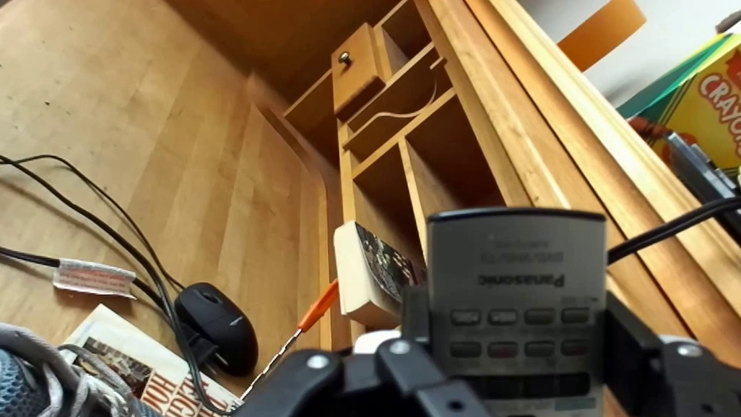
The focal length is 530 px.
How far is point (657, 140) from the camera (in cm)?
34.8
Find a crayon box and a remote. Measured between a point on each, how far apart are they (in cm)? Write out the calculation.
Crayon box: at (720, 100), depth ≈ 33.4 cm
Remote: at (515, 257), depth ≈ 14.4 cm
Gap across the image ≈ 19.6 cm
Depth gap = 33.4 − 14.4 = 19.0 cm
Straight-line distance = √(gap across the image² + depth gap²) = √(19.6² + 19.0²) = 27.3 cm
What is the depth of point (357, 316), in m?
0.450
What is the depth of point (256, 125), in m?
0.887
